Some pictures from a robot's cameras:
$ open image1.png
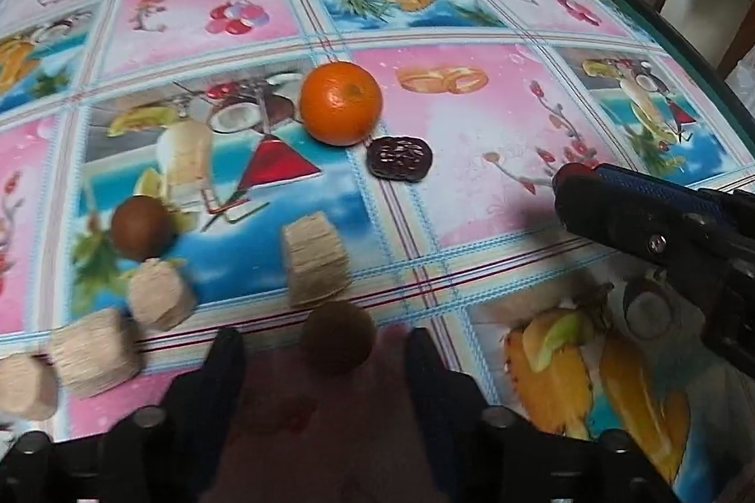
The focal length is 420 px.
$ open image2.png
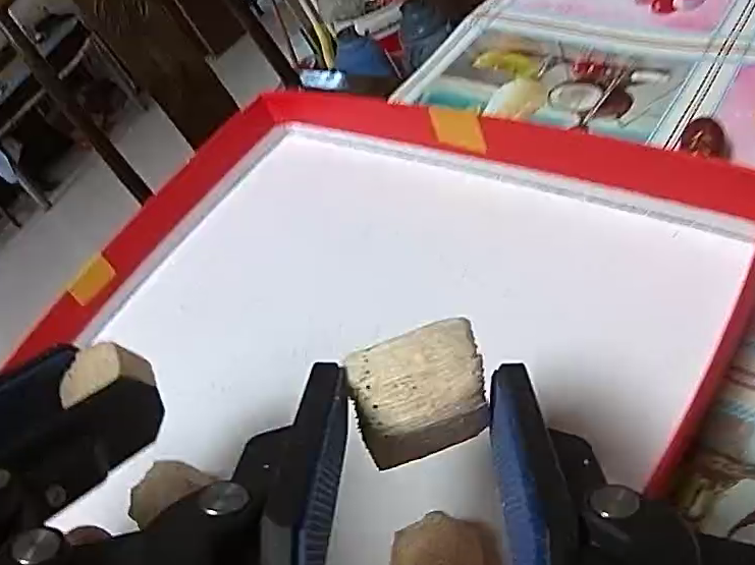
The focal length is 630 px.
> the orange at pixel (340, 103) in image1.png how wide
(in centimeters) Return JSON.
{"estimate_cm": 3.5}
